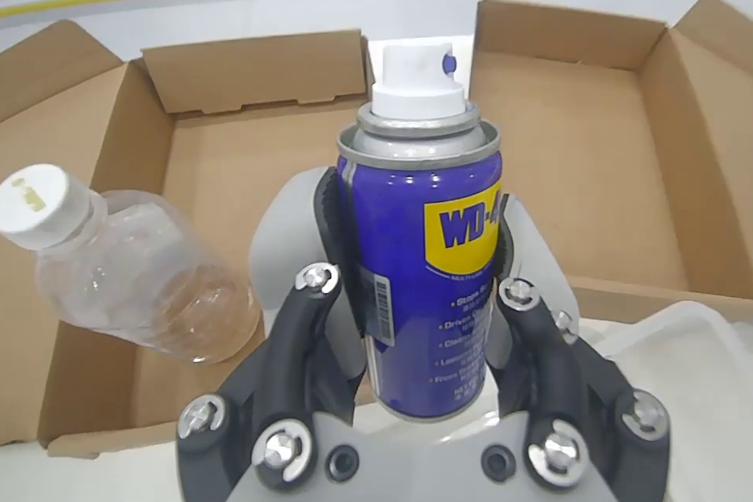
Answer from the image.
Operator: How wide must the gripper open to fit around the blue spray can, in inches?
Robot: 1.6 inches
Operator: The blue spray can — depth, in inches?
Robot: 3.7 inches
